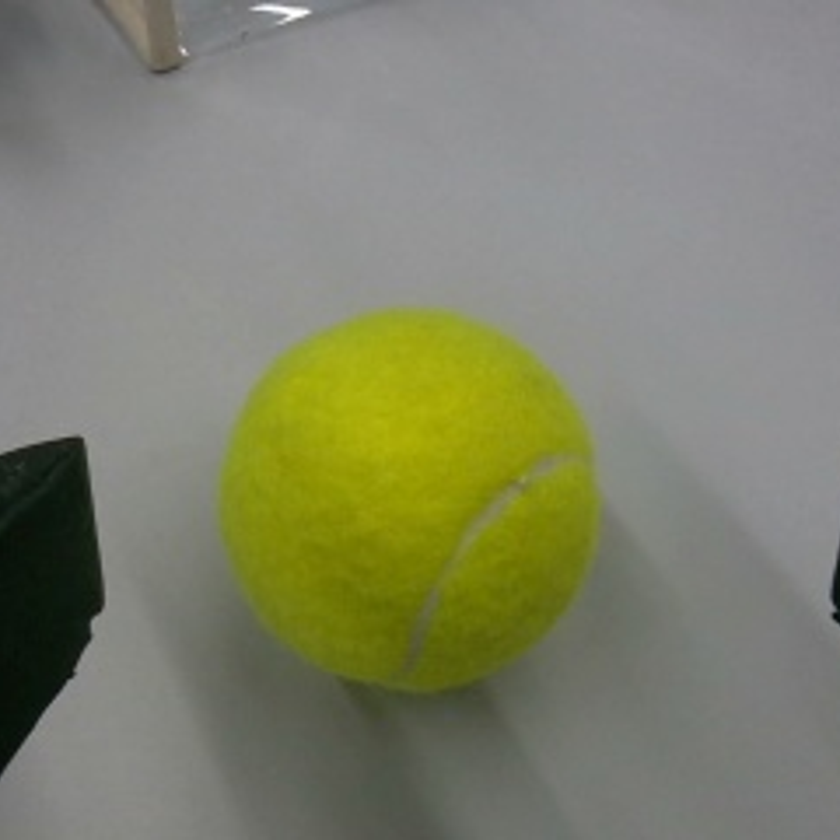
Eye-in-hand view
| yellow tennis ball (x, y) | 411,498 |
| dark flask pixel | No dark flask in this image. |
